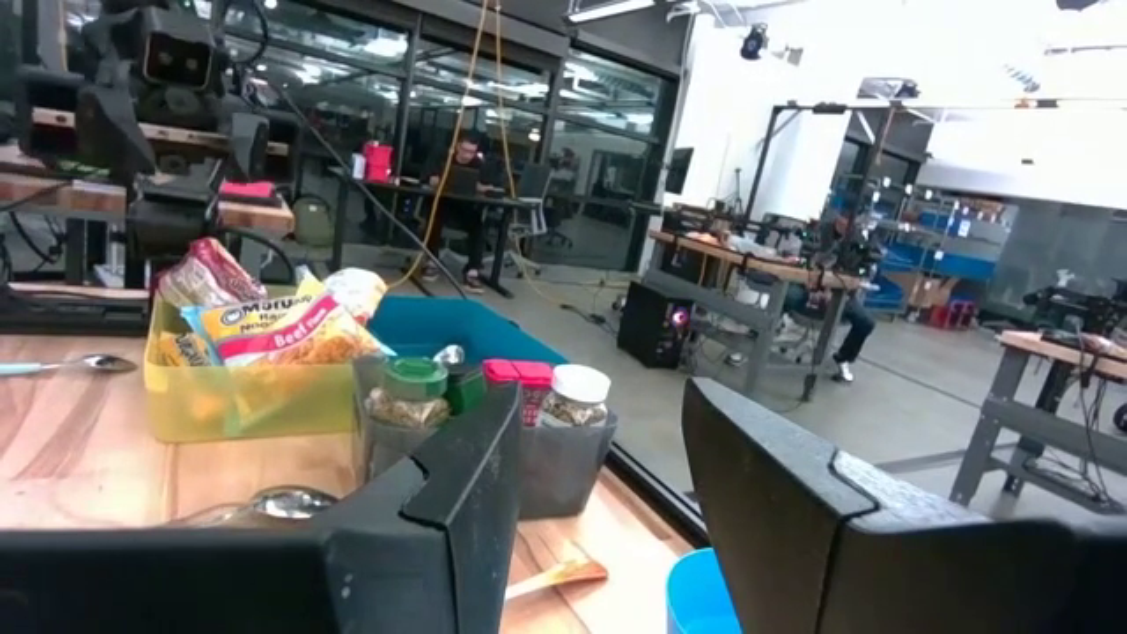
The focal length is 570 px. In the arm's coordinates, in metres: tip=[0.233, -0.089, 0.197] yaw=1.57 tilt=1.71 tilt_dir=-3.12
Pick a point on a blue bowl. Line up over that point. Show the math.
Blue bowl: pixel (699, 597)
Going straight down, the gripper lands: below the picture
Offset right in the picture ≈ 0.106 m
Offset up in the picture ≈ 0.199 m
Picture right, in the arm's axes = (cos(yaw), sin(yaw)) = (cos(1.57), sin(1.57)) = (0.001, 1.000)
Picture up, in the arm's axes = (-sin(yaw), cos(yaw)) = (-1.000, 0.001)
Move = offset right × picture right + offset up × picture up = 0.106 × (0.001, 1.000) + 0.199 × (-1.000, 0.001) = (-0.199, 0.106) m
New position = tip + move = (0.233, -0.089) + (-0.199, 0.106) = (0.034, 0.017) m
Distance to move = √((-0.199)² + 0.106²) = 0.225 m
Lined up to begin with (within 0.02 m)? 0.225 ≥ 0.02, so no
